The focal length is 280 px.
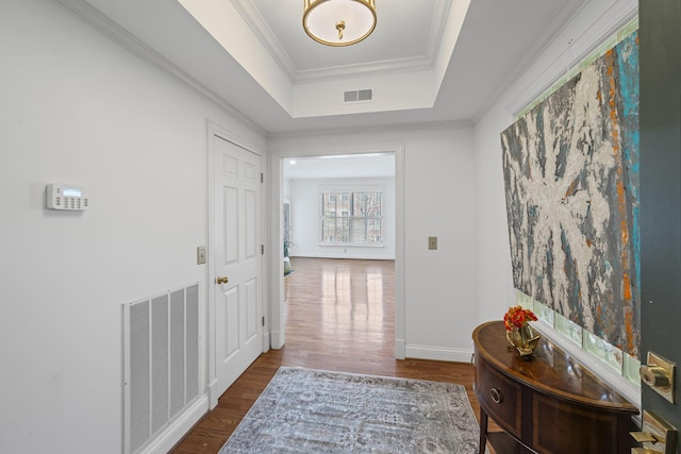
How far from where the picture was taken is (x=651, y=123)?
61 cm

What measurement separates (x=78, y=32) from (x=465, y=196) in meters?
2.85

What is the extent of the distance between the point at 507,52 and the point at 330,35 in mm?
1029

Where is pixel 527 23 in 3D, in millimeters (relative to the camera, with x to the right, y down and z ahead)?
(917, -998, 1369)

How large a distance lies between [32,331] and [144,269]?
1.72ft

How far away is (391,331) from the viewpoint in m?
3.54

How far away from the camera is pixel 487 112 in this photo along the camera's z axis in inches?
91.0

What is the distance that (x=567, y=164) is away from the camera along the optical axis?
1157 millimetres

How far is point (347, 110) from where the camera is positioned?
8.13ft

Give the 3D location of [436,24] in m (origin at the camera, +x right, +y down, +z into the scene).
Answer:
(0.63, -1.33, 1.83)

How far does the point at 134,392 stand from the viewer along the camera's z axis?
1.50 meters

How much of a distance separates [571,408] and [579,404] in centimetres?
3

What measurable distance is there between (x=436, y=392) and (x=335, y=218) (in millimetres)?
7035

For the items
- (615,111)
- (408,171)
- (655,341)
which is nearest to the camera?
(655,341)

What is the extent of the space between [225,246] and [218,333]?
0.70m

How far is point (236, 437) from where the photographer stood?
180cm

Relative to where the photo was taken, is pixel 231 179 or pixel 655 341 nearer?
pixel 655 341

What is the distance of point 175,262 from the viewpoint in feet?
5.84

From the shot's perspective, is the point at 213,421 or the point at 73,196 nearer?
the point at 73,196

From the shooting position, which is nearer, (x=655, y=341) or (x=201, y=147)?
(x=655, y=341)

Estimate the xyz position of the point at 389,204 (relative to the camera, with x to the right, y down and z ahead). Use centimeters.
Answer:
(153, -69, 862)

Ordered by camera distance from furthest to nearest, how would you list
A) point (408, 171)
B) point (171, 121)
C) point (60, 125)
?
point (408, 171) > point (171, 121) > point (60, 125)

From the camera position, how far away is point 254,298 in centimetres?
281
